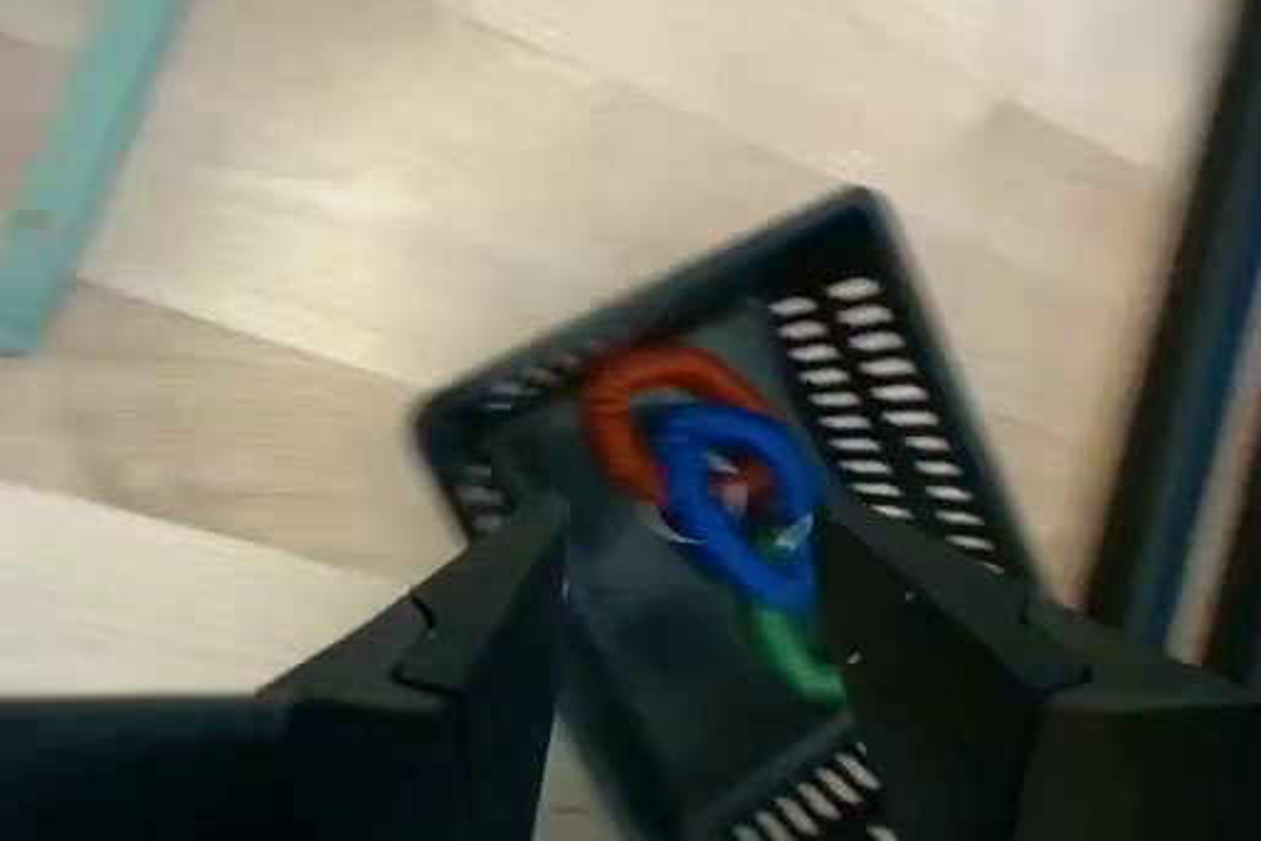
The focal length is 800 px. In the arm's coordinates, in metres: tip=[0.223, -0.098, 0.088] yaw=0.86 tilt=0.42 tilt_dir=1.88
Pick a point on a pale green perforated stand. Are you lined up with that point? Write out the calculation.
Pale green perforated stand: at (67, 178)
Where the gripper would land: (574, 463)
Error right in the image ≈ -0.118 m
Error up in the image ≈ 0.067 m
Image right, in the arm's axes = (cos(yaw), sin(yaw)) = (cos(0.86), sin(0.86)) = (0.652, 0.758)
Image up, in the arm's axes = (-sin(yaw), cos(yaw)) = (-0.758, 0.652)
Move = error right × image right + error up × image up = -0.118 × (0.652, 0.758) + 0.067 × (-0.758, 0.652) = (-0.128, -0.046) m
New position = tip + move = (0.223, -0.098) + (-0.128, -0.046) = (0.095, -0.144) m
Length of the move = √((-0.128)² + (-0.046)²) = 0.136 m
Lined up (within 0.02 m)? 0.136 ≥ 0.02, so no
